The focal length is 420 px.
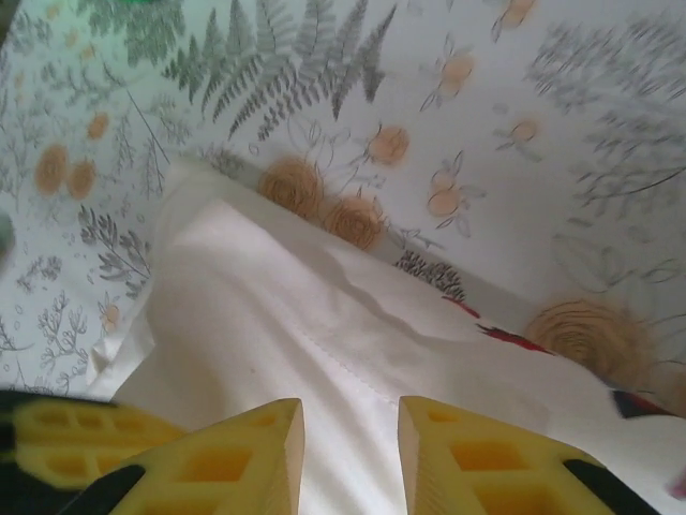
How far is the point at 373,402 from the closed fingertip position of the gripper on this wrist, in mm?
44

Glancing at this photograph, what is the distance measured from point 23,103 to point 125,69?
4.91 inches

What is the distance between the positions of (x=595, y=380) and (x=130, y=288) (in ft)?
0.797

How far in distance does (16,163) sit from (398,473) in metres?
0.373

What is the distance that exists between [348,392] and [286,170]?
12.1cm

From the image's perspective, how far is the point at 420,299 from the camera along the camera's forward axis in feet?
0.498

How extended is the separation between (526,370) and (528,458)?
72 mm

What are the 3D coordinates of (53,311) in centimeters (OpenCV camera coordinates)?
(-20.0, 3.7, 28.2)

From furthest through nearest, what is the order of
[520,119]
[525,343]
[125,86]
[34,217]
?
[34,217], [125,86], [520,119], [525,343]

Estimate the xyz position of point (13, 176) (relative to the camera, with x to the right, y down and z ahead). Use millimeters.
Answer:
(-265, -64, 330)

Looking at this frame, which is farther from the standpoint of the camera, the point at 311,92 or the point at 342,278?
the point at 311,92

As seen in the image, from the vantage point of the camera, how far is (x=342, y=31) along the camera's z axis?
21.3cm

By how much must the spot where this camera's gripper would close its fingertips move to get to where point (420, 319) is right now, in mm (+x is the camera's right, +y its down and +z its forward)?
(25, -14, 53)

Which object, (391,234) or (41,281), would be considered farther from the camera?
(41,281)

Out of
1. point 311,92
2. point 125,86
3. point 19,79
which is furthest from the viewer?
point 19,79

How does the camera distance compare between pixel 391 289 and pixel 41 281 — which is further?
pixel 41 281

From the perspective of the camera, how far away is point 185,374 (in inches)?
6.69

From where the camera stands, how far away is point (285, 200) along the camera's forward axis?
212mm

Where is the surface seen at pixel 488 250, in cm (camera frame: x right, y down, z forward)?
(5.7, -0.3, 16.6)

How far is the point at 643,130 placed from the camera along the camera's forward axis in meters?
0.149

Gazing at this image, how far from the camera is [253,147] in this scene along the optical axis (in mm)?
227

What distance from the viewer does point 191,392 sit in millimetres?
167

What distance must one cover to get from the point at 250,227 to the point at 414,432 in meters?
0.116

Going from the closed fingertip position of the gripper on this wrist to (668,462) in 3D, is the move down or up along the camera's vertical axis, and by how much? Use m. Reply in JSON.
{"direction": "down", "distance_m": 0.020}

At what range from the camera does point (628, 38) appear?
0.156 metres

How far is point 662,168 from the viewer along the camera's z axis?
14.5 centimetres

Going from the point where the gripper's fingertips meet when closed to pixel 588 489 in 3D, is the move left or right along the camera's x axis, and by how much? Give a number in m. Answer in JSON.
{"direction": "right", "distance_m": 0.032}
